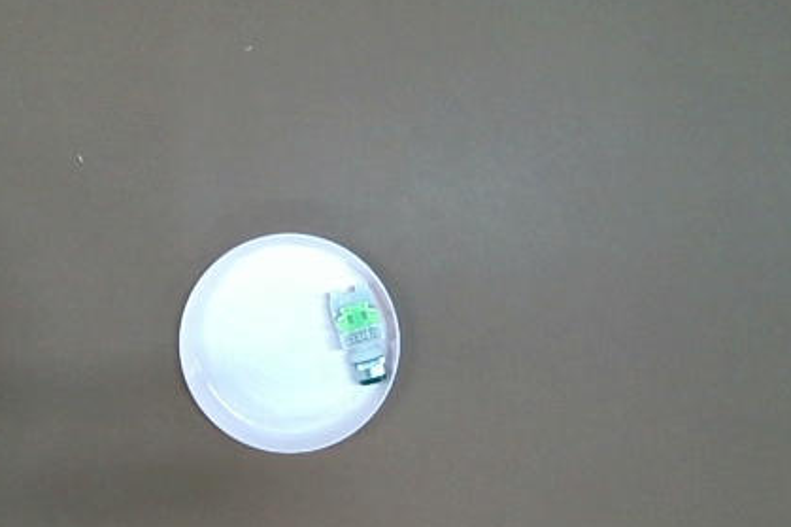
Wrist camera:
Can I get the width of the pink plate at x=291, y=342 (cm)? 18.5
